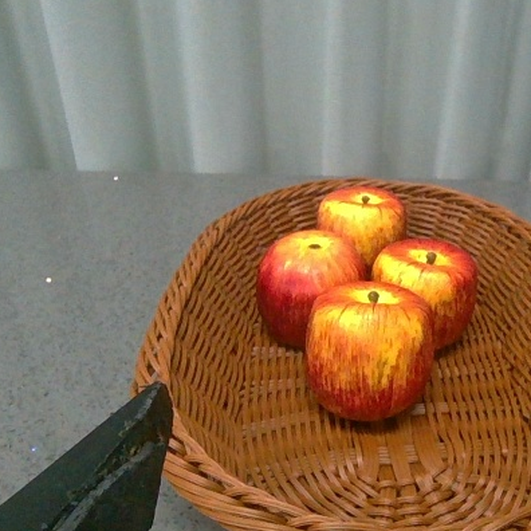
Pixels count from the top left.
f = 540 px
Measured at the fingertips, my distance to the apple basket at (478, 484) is 0.175 meters.
